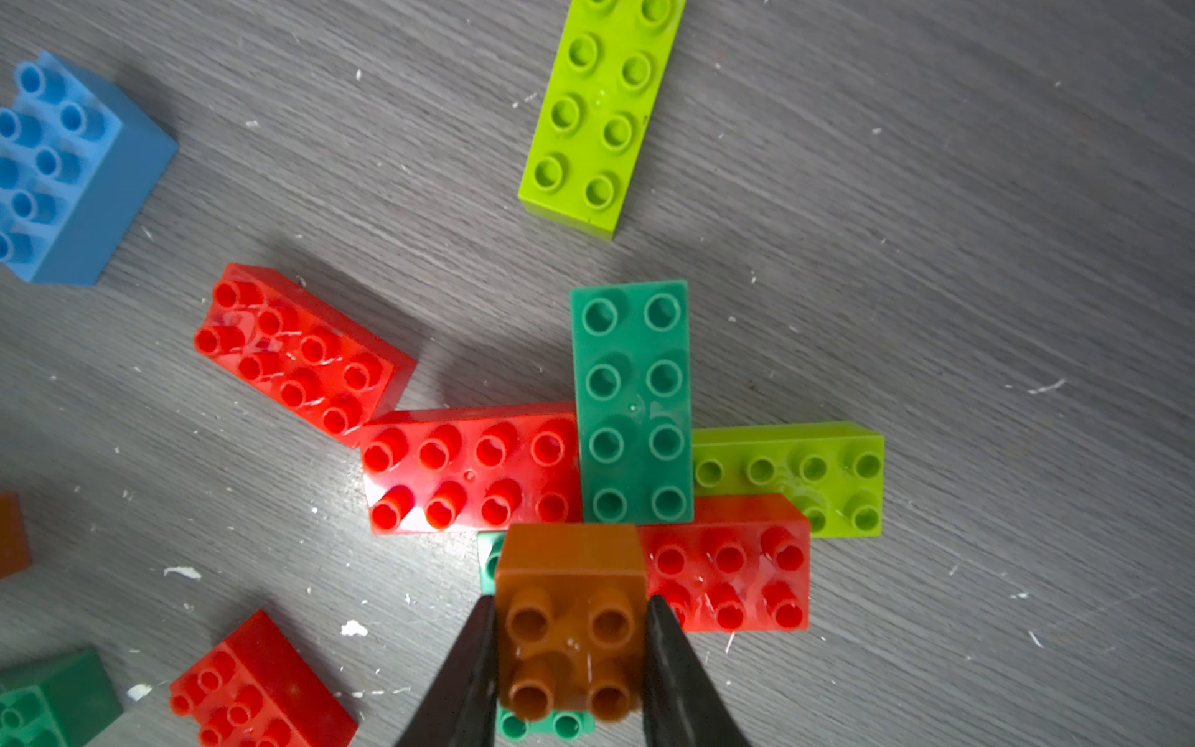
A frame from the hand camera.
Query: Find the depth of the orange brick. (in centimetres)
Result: 7.8
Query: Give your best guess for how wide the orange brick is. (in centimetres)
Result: 2.8
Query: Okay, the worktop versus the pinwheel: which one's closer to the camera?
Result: pinwheel
